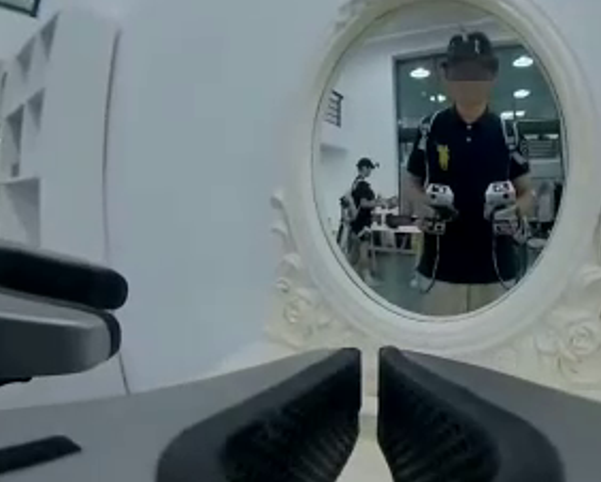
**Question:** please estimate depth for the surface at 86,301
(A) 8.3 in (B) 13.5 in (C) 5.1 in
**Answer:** A

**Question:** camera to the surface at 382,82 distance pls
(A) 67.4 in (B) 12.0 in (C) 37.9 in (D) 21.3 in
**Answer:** D

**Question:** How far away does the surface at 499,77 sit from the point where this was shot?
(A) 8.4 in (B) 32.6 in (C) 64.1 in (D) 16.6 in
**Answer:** D

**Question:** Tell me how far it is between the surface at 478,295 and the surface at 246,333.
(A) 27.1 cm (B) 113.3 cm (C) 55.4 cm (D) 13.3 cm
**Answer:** C

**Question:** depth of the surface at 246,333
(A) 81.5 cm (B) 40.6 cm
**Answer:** A

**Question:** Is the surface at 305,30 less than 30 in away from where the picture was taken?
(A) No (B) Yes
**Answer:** B

